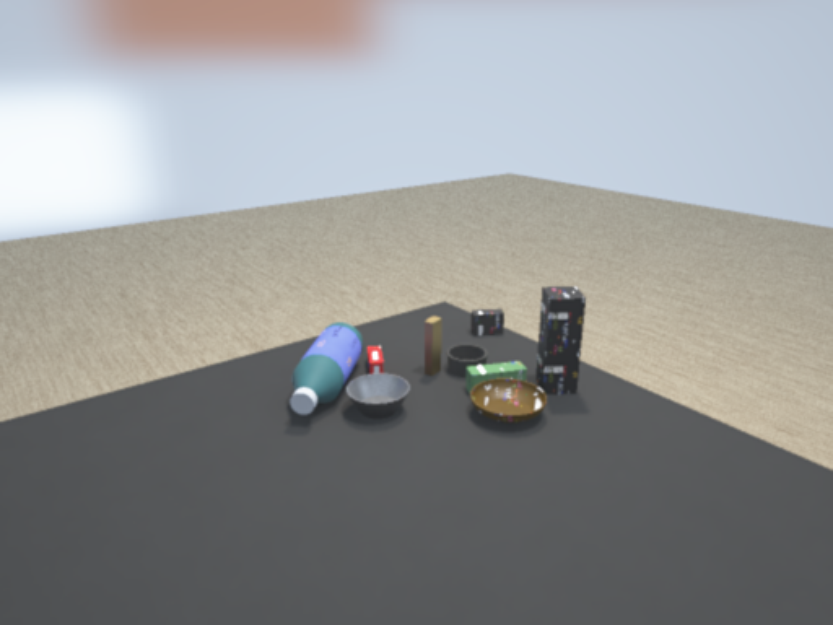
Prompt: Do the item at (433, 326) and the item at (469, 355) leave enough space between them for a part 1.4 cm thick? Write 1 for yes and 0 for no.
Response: 0

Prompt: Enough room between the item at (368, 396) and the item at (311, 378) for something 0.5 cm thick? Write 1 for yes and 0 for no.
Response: 1

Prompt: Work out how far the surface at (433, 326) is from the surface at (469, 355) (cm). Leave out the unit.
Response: 9.8

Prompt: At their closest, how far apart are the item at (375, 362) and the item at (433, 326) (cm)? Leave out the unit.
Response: 5.9

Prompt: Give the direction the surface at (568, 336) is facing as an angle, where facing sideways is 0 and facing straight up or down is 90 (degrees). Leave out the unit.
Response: 0

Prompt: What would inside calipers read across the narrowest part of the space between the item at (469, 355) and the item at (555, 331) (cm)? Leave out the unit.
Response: 7.2

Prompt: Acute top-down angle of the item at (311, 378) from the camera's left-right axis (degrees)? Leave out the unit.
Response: 81

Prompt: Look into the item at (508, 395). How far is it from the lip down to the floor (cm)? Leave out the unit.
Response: 2.0

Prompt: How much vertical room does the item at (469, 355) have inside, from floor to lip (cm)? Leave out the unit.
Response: 2.3

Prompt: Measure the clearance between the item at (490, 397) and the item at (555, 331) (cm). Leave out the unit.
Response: 2.4

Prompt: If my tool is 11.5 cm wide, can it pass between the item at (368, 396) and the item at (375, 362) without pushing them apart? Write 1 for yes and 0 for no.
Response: 0

